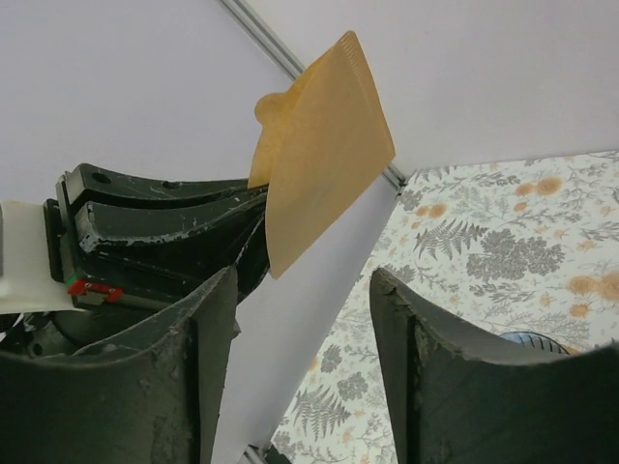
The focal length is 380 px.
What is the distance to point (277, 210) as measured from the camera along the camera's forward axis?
0.197 m

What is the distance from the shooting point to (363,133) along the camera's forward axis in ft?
0.637

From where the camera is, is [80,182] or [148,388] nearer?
[148,388]

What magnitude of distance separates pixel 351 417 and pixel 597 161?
0.599m

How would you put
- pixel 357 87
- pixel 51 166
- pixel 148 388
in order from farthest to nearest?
pixel 51 166, pixel 357 87, pixel 148 388

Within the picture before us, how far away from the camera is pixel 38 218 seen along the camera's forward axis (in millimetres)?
161

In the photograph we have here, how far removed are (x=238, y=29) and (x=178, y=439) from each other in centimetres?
81.6

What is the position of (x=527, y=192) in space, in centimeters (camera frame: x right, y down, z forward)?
(39.6, -7.3, 67.8)

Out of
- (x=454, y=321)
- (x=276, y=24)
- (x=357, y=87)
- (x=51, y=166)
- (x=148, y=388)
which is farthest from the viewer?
(x=276, y=24)

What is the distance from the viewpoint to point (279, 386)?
84.5 cm

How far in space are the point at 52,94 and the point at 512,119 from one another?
76.6 centimetres

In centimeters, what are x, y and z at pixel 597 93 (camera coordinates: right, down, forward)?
(42.1, -20.4, 54.5)

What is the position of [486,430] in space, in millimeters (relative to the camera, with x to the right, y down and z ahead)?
(29, 32, 61)

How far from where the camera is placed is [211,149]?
2.416ft

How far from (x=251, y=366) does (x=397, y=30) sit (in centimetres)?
70.2

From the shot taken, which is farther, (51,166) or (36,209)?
(51,166)

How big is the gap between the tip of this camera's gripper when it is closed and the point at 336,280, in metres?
0.780

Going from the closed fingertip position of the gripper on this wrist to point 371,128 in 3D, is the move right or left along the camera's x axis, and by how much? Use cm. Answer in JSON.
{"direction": "right", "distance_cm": 3.5}

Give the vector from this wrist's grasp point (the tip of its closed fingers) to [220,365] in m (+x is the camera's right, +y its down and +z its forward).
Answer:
(-0.026, 0.026, -0.026)

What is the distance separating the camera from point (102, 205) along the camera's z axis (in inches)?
6.13

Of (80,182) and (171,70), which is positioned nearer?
(80,182)

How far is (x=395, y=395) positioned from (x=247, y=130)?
0.727 meters

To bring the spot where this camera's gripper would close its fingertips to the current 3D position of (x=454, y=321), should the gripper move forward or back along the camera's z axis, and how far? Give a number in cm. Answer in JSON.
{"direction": "back", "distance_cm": 5.6}

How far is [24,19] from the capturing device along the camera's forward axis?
571mm

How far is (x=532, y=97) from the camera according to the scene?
0.604 metres

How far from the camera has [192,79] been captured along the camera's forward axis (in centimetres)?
71.0

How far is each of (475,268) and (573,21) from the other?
383 mm
